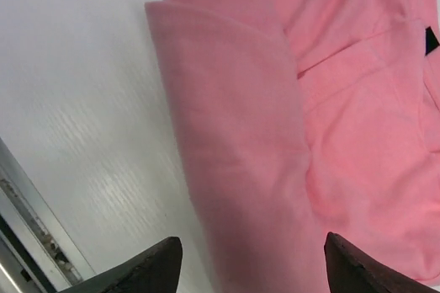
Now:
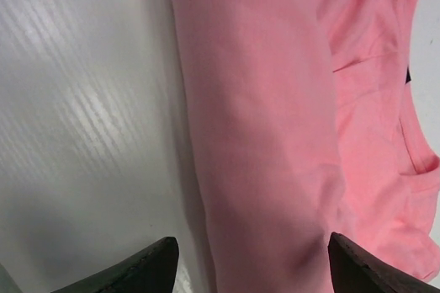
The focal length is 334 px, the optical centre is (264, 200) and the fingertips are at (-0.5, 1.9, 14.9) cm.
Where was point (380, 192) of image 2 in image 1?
[402, 173]
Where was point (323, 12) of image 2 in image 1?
[302, 9]
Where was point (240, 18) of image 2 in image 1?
[183, 51]
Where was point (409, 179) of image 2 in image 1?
out of view
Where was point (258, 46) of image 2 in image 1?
[202, 69]
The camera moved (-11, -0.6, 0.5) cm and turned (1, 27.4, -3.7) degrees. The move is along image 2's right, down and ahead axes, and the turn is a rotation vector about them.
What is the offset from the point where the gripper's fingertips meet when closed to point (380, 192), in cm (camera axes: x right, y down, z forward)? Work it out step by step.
Match in image 1: (402, 173)
Lens distortion: small
Corrected for the turn = (402, 173) rotated by (-1, -27.4, 3.7) degrees = (236, 184)
Shift in x = 236 − 380 = -144 px
Pixels from centre = 236 − 264 = -28 px
Depth = (focal length × move right − pixels from centre × move ahead) ÷ shift = (334 × (-11) − (-28) × 0.5) ÷ (-144) = (-3674 − (-14)) ÷ (-144) = -3660 ÷ (-144) = 25.4 cm
Right of the camera = (x − centre x) × depth ÷ focal length = (380 − 264) × 25.4 ÷ 334 = 8.8 cm
Down from the camera = (y − centre y) × depth ÷ focal length = (192 − 200) × 25.4 ÷ 334 = -0.6 cm
Offset = (right, down, depth) − fingertips = (8.8, -0.6, 25.4) − (-0.5, 1.9, 14.9) = (9.3, -2.5, 10.5) cm
Is that point where the fingertips would close? no
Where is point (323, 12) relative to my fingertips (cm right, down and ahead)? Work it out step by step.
Match in image 1: (302, 9)
Lens distortion: small
Corrected for the turn = (302, 9) rotated by (-1, -27.4, 3.7) degrees = (150, 4)
Shift in x = 150 − 323 = -173 px
Pixels from centre = 150 − 264 = -114 px
Depth = (focal length × move right − pixels from centre × move ahead) ÷ shift = (334 × (-11) − (-114) × 0.5) ÷ (-173) = (-3674 − (-57)) ÷ (-173) = -3617 ÷ (-173) = 20.9 cm
Right of the camera ≈ 3.8 cm
Down from the camera ≈ -11.9 cm
Offset = (right, down, depth) − fingertips = (3.8, -11.9, 20.9) − (-0.5, 1.9, 14.9) = (4.3, -13.8, 6.0) cm
Is that point where the fingertips would close? no
